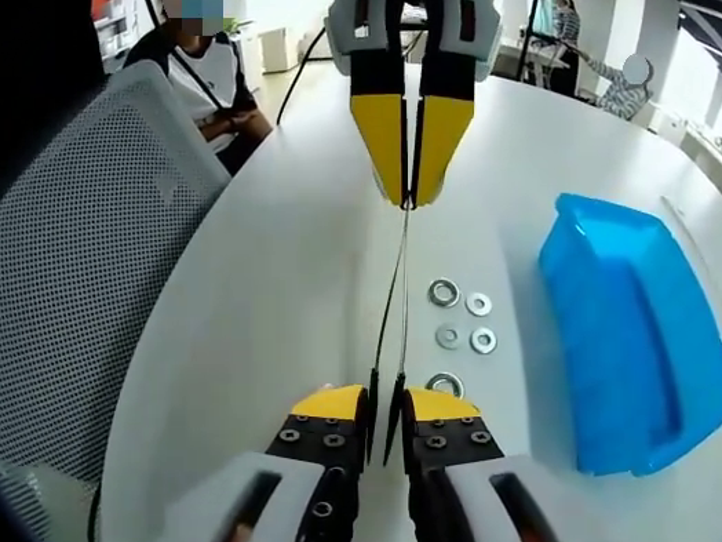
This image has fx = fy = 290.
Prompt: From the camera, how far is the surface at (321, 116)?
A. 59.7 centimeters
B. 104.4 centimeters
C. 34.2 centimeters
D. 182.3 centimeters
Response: C

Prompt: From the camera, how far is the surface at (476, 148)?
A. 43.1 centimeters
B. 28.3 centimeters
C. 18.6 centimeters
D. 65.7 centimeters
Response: B

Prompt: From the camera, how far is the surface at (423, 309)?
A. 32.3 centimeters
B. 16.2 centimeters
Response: B

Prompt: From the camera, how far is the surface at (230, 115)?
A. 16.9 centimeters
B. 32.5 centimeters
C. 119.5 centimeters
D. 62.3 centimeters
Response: D

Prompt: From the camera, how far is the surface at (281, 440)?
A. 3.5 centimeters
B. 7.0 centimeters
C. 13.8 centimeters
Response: B

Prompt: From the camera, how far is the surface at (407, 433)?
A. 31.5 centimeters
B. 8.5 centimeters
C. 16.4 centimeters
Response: B

